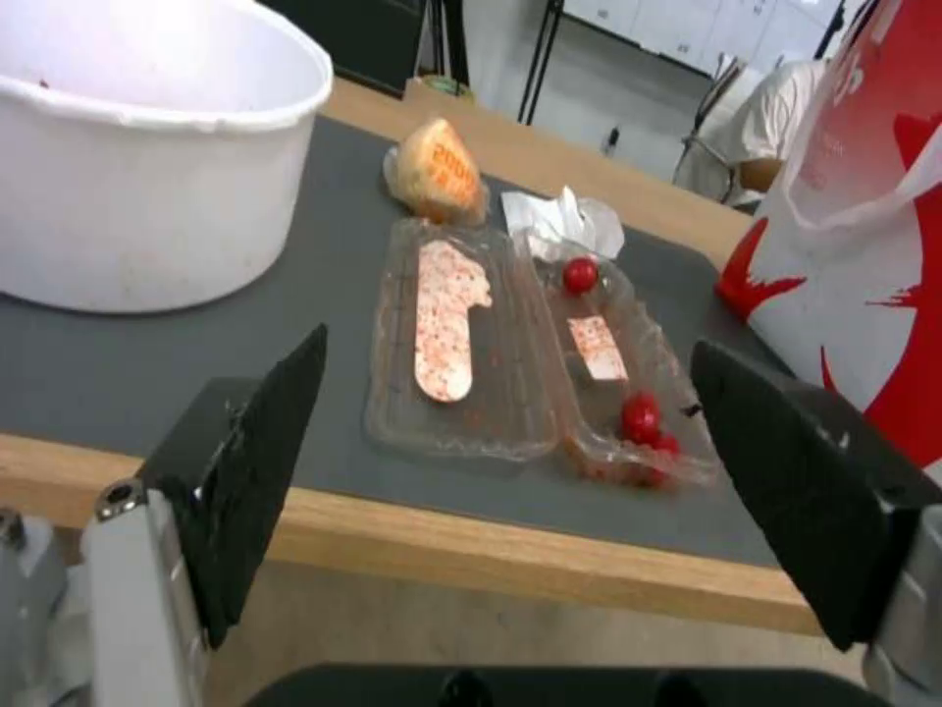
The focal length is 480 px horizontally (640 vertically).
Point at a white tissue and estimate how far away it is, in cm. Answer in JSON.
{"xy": [587, 222], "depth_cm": 44.3}
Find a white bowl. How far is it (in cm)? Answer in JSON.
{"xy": [152, 168], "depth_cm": 20.3}
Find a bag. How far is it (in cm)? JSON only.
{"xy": [832, 273], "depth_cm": 39.2}
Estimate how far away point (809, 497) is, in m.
0.08
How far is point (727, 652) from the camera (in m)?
1.24
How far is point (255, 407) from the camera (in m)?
0.09
